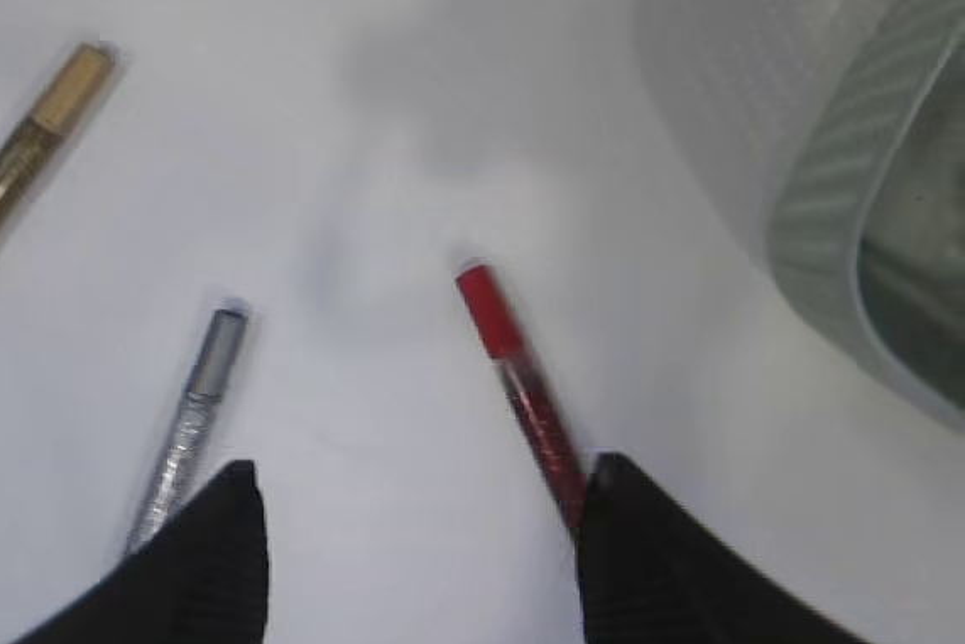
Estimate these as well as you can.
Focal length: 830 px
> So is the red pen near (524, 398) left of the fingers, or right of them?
right
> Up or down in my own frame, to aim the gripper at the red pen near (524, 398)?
down
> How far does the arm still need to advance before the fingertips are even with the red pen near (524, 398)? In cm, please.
16 cm
